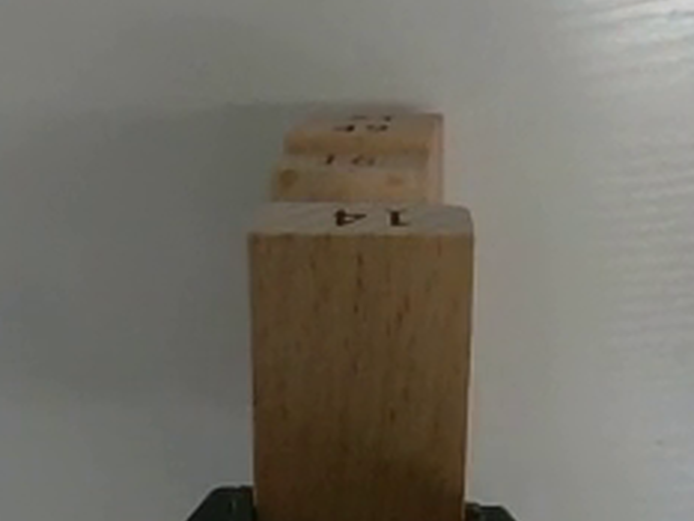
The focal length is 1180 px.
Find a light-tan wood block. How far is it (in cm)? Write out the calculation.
Position in the image: (358, 132)
Edges: (287, 137), (443, 159)
Apparent size = √((443 - 287)² + (159 - 137)²) = 158 px
Real size ≈ 2.6 cm
Distance = focal length × real size / apparent size = 1180 × 2.6 / 158 = 19.4 cm
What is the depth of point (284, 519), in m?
0.136
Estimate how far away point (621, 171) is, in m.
0.230
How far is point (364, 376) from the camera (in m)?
0.130
